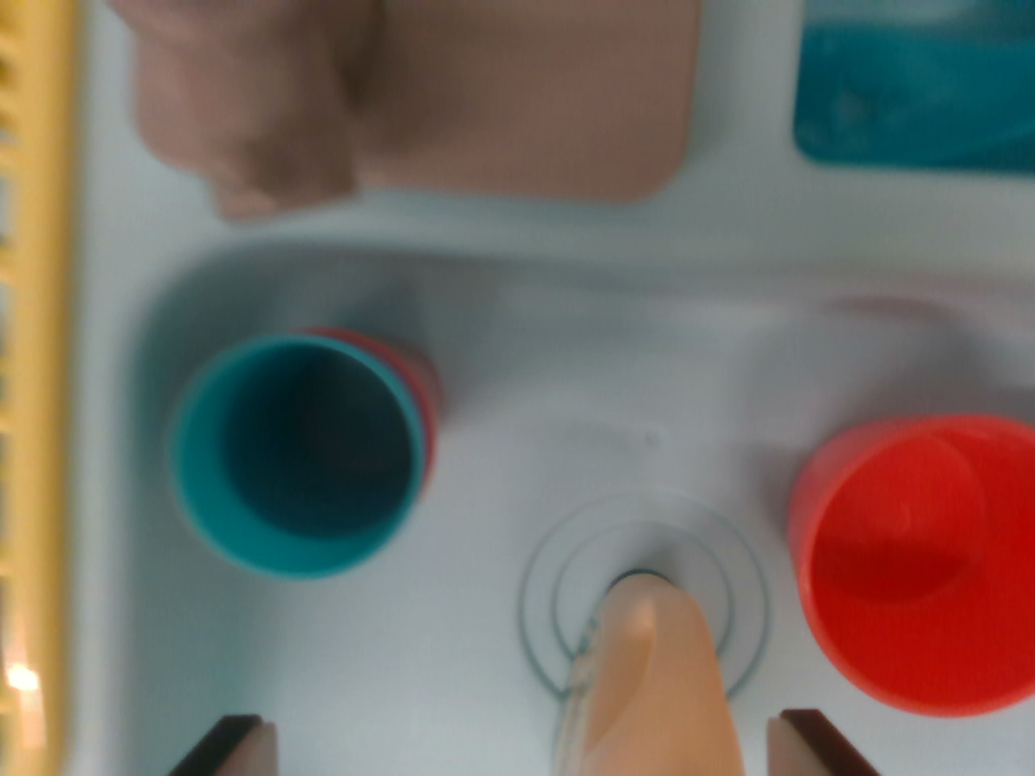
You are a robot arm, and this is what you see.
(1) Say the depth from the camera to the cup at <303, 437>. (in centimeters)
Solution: I'd estimate 21.7 centimeters.
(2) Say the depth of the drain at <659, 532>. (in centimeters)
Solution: I'd estimate 23.5 centimeters.
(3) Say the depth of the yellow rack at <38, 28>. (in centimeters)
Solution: I'd estimate 15.2 centimeters.
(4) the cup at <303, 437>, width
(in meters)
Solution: That'd be about 0.042 meters.
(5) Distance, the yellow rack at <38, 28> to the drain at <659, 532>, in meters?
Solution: Roughly 0.161 meters in a straight line.
